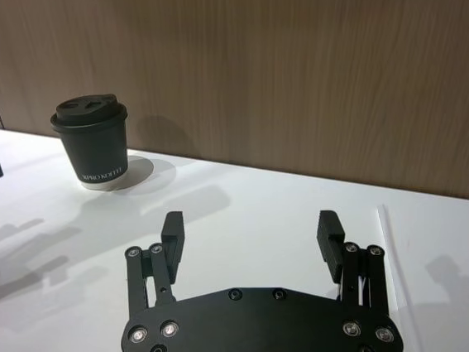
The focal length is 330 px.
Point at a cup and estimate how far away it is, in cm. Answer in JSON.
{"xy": [88, 122], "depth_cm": 37.3}
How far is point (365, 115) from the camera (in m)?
0.38
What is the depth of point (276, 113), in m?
0.42
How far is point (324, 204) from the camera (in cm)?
39.0
